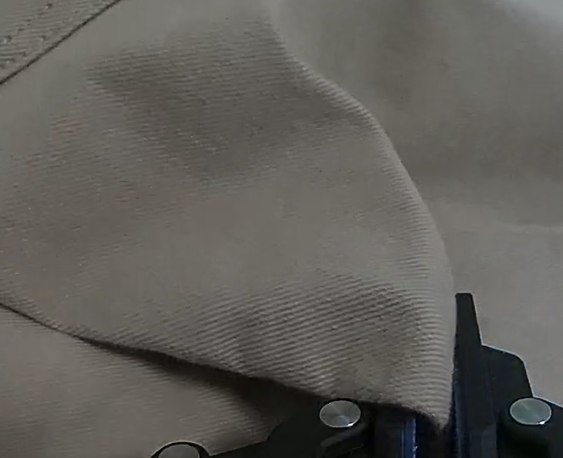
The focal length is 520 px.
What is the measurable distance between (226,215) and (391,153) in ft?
0.152

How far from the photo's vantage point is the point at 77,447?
10.7 centimetres

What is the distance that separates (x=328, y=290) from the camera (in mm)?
114

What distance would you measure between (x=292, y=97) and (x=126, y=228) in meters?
0.055

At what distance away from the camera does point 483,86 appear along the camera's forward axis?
0.149m

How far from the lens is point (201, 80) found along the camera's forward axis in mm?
132

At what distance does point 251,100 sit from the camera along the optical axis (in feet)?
0.440

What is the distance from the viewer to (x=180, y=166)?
13.1 centimetres

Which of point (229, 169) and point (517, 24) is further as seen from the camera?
point (517, 24)

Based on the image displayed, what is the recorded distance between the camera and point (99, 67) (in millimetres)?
131

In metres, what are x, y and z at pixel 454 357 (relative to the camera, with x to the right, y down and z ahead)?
(0.034, 0.027, 0.100)

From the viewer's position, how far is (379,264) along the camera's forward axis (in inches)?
4.57

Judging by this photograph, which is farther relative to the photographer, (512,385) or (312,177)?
(312,177)

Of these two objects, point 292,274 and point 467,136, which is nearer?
point 292,274

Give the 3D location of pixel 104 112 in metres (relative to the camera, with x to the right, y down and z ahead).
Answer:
(-0.047, -0.028, 0.129)

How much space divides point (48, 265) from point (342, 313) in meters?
0.071

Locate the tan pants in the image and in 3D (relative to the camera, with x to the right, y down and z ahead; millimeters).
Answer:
(181, 89), at (-27, -35, 132)

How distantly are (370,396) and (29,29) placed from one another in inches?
5.36
